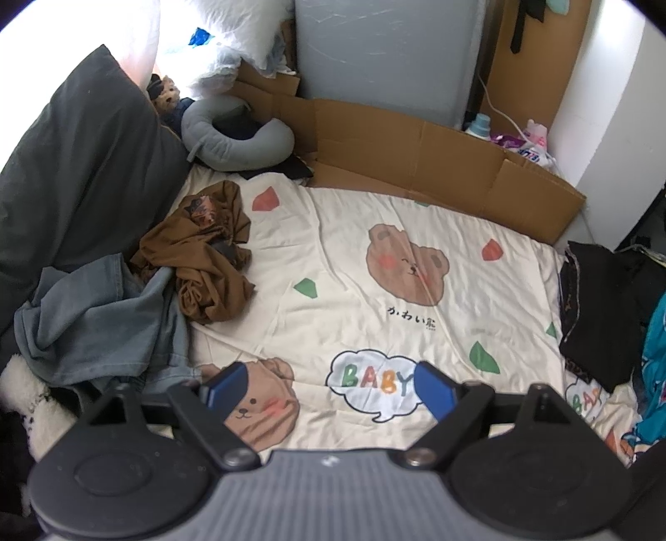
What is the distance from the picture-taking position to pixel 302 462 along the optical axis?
5.2cm

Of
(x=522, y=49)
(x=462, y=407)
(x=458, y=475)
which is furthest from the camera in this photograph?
(x=522, y=49)

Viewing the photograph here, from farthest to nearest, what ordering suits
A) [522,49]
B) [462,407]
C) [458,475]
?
[522,49]
[462,407]
[458,475]

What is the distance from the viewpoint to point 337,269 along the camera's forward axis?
1.836 ft

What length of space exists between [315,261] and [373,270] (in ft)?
0.354

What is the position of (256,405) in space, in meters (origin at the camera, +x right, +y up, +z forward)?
(-0.122, -0.194, 0.440)

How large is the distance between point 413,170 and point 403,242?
18.3 cm

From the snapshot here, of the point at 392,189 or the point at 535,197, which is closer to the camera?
the point at 535,197

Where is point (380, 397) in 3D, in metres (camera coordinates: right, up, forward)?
(0.072, -0.183, 0.454)

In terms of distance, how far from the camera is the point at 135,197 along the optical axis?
0.459 metres

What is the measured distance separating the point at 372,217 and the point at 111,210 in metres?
0.507

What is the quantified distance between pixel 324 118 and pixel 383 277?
383mm

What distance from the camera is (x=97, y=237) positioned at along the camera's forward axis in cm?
40.0

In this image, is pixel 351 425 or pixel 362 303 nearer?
pixel 351 425

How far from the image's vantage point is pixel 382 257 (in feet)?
1.895

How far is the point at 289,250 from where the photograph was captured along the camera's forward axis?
0.573 metres

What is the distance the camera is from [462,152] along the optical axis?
1.825 ft

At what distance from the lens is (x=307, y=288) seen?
1.779 feet

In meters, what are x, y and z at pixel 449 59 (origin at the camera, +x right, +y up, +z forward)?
(0.221, 0.426, 0.447)

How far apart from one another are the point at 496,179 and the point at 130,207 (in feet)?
2.390

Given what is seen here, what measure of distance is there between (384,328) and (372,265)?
123mm

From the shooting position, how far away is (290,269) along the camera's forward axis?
55.6 cm

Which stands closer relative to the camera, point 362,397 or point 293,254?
point 362,397
